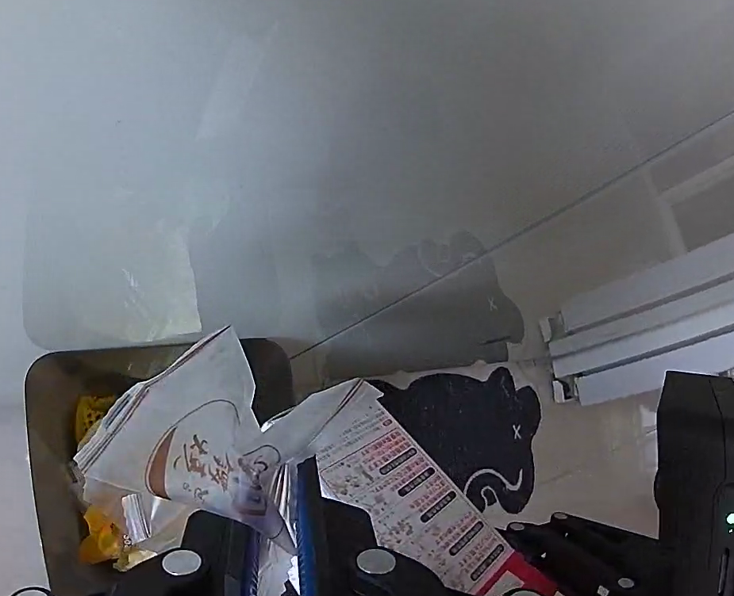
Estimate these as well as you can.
(1) Is the spot at pixel <225, 173> less than 6 cm away from where the picture was taken?
[A] No [B] Yes
Solution: [A]
(2) Is the crumpled white wrapper at <193, 453> less than 14 cm away from where the picture was taken?
[A] No [B] Yes
Solution: [B]
(3) Is the spot at pixel <504, 66> less than 25 cm away from where the picture was taken?
[A] No [B] Yes
Solution: [B]
(4) Is the open trash bin at <36, 437> less than 40 cm away from where the picture was taken?
[A] Yes [B] No
Solution: [A]
(5) Is the spot at pixel <175, 276> less than 10 cm away from where the picture was taken?
[A] Yes [B] No
Solution: [B]
(6) Is the spot at pixel <544, 165> less than 9 cm away from where the picture was taken?
[A] Yes [B] No
Solution: [B]
(7) I'd like the distance from the camera to the spot at pixel <587, 97>.
[A] 59.5 cm [B] 6.1 cm [C] 13.1 cm [D] 27.9 cm
Solution: [C]
